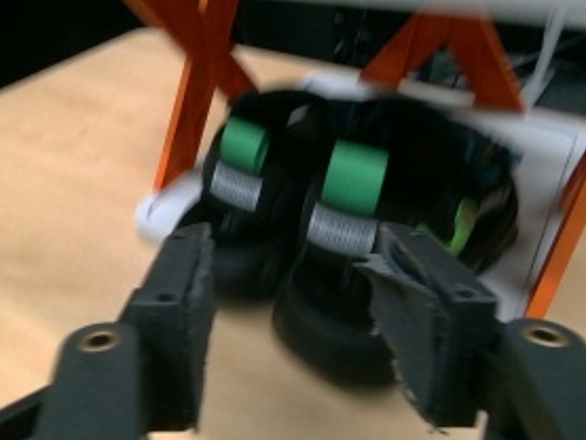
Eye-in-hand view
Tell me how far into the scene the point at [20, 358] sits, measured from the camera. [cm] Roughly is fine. approximately 24 cm
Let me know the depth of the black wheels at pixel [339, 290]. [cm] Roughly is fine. approximately 22 cm
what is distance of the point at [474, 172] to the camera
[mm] approximately 231 mm
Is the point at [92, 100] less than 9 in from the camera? no
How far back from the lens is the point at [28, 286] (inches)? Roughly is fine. approximately 11 in
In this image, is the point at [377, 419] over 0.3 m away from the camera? no
